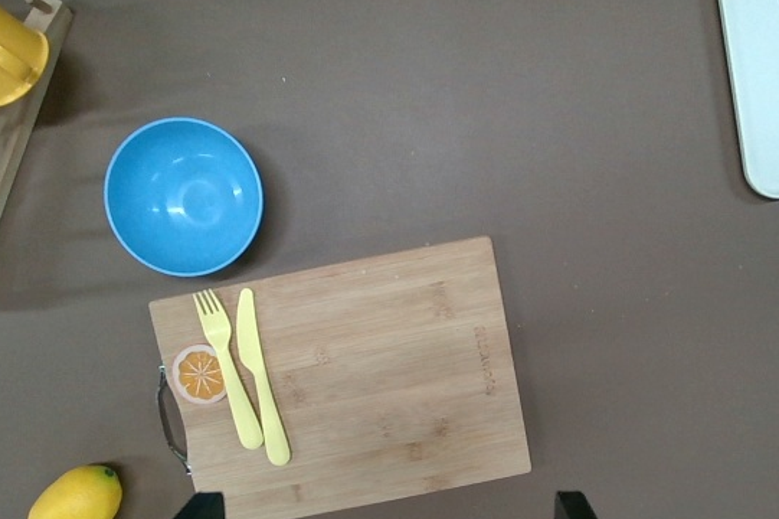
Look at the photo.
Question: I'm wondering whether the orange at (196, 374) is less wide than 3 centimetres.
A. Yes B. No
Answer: B

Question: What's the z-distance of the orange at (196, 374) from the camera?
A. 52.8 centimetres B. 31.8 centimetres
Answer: A

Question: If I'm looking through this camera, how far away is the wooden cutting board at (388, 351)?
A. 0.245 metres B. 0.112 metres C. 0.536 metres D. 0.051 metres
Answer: C

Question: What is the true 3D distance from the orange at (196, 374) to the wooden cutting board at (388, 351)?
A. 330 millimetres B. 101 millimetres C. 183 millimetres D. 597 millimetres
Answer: C

